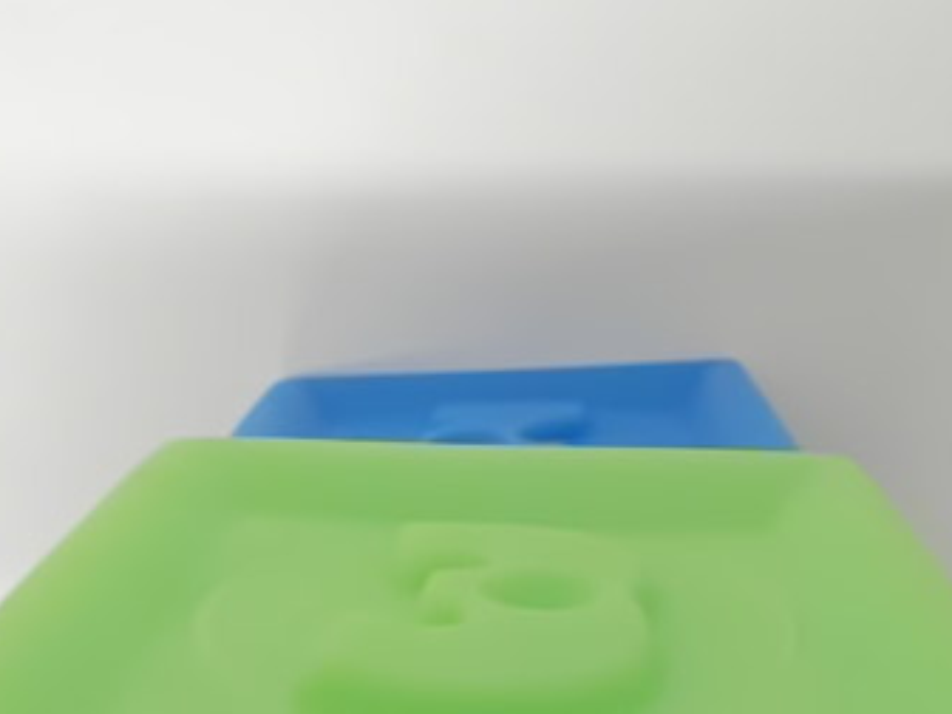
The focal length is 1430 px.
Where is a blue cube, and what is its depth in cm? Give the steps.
Position in the image: (704, 403)
Edges: (262, 397), (769, 405)
Size in pixels = √((769 − 262)² + (405 − 397)²) = 507 px
Physical size ≈ 5.6 cm
Depth = focal length × physical size / size in pixels = 1430 × 5.6 / 507 = 15.8 cm
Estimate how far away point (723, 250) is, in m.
0.162
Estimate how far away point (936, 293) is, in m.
0.163
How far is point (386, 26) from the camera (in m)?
0.155
